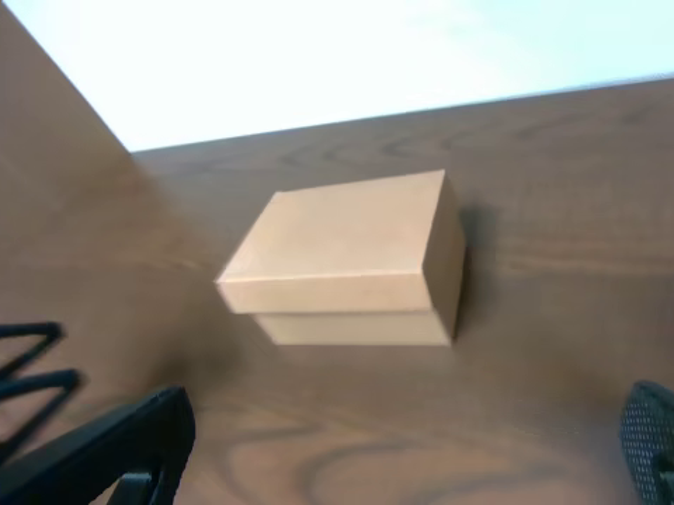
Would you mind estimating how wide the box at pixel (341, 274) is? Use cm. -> In reality, the box at pixel (341, 274) is 21.9 cm wide.
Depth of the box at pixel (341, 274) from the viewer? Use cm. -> Measured from the camera, the box at pixel (341, 274) is 36.4 cm away.
